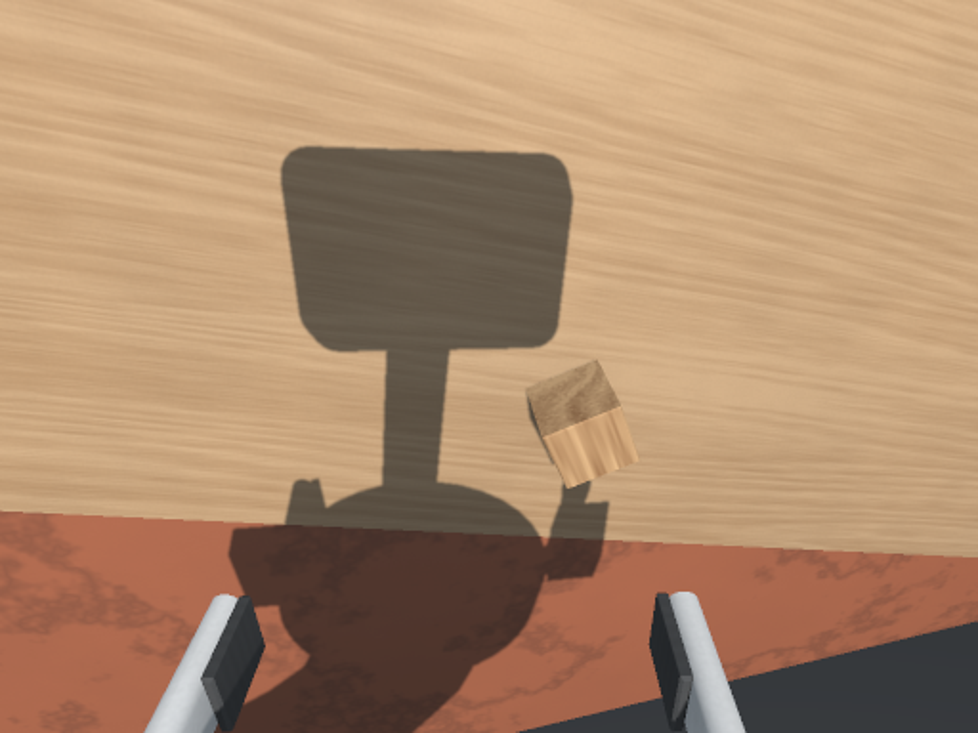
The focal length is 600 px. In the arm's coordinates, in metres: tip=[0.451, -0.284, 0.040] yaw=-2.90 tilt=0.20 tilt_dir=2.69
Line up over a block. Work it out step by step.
Block: pixel (583, 424)
Going straight down, the gripper lands at: (429, 395)
Error right in the picture ≈ 0.037 m
Error up in the picture ≈ 0.002 m
Picture right, in the arm's axes = (cos(yaw), sin(yaw)) = (cos(-2.90), sin(-2.90)) = (-0.971, -0.239)
Picture up, in the arm's axes = (-sin(yaw), cos(yaw)) = (0.239, -0.971)
Move = error right × picture right + error up × picture up = 0.037 × (-0.971, -0.239) + 0.002 × (0.239, -0.971) = (-0.035, -0.011) m
New position = tip + move = (0.451, -0.284) + (-0.035, -0.011) = (0.416, -0.295) m
Length of the move = √((-0.035)² + (-0.011)²) = 0.037 m
Already lined up (within 0.02 m)? 0.037 ≥ 0.02, so no
